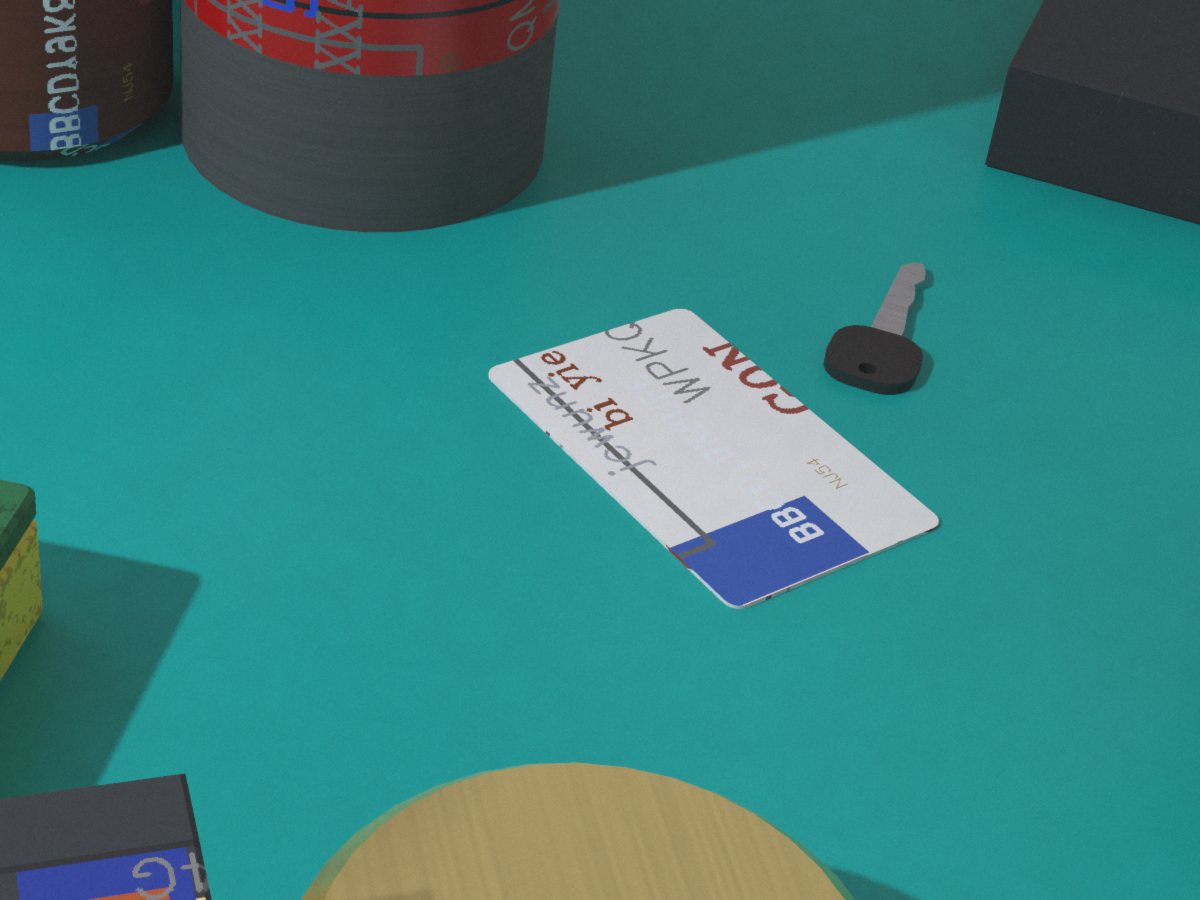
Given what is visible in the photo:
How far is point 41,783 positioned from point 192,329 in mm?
132

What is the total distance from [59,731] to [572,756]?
3.39 inches

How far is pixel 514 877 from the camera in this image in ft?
0.990

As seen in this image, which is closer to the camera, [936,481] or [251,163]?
[936,481]

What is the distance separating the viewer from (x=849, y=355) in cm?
47.2

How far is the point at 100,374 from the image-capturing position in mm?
442

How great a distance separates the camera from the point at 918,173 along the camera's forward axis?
1.790 ft

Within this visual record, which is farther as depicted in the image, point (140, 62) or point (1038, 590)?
point (140, 62)

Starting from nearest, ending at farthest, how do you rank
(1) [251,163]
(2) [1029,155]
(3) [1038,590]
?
1. (3) [1038,590]
2. (1) [251,163]
3. (2) [1029,155]

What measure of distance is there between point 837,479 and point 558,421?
0.191 feet

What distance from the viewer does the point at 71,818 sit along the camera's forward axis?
0.260 m

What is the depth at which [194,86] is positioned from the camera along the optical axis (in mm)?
497

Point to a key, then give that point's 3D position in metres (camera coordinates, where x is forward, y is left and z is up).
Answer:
[880,343], at (0.477, -0.062, 0.023)

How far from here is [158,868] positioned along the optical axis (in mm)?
256

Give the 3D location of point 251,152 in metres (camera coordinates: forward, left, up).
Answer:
(0.490, 0.079, 0.067)

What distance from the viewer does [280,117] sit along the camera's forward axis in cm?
48.1

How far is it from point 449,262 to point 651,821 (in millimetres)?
205

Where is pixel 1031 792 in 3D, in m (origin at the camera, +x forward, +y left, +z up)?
(0.376, -0.075, -0.059)
